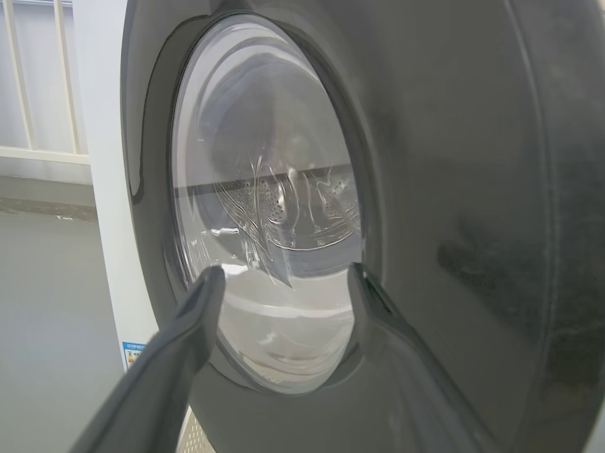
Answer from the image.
From the viewpoint of this photo, the surface at <7, 119> is 110cm away.
The real-world distance between the surface at <7, 119> and the surface at <86, 289> is approximately 81cm.
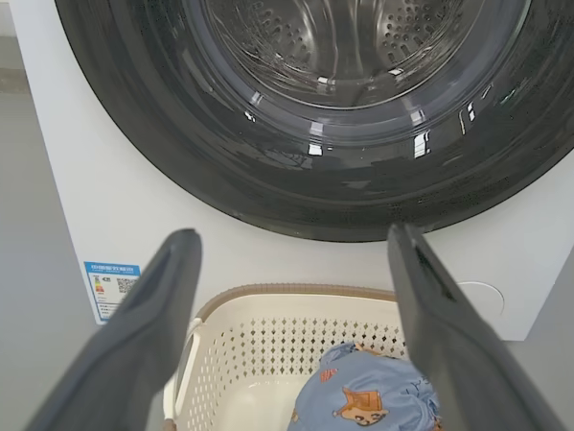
From the viewpoint of this photo, the surface at <567, 136> is 41cm away.
The real-world distance between the surface at <273, 197> and the surface at <241, 233> is approximately 9cm.
